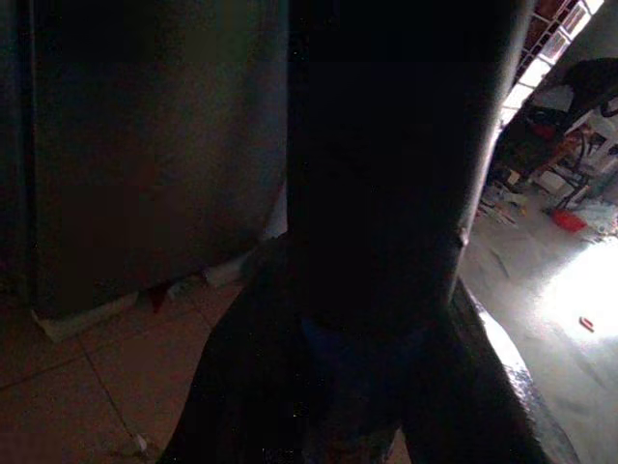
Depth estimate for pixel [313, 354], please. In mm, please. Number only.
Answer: 66
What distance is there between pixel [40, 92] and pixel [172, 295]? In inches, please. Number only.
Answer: 25
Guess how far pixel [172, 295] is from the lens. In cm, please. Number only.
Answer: 105
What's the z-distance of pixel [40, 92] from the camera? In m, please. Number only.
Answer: 0.52
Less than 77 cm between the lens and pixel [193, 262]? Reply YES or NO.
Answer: NO
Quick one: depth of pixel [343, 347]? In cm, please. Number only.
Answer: 6
